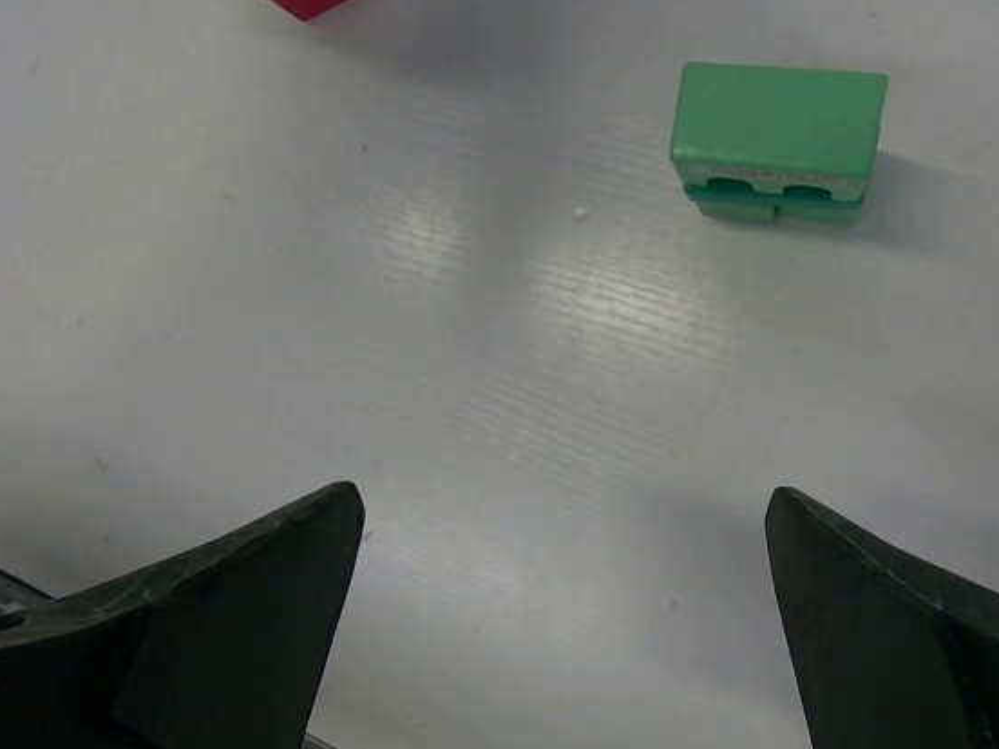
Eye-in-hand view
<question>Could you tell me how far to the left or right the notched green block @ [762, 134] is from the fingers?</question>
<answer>right by 56 millimetres</answer>
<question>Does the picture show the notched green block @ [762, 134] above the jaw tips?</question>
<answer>yes</answer>
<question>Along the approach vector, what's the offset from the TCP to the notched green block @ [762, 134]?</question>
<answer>about 115 millimetres</answer>
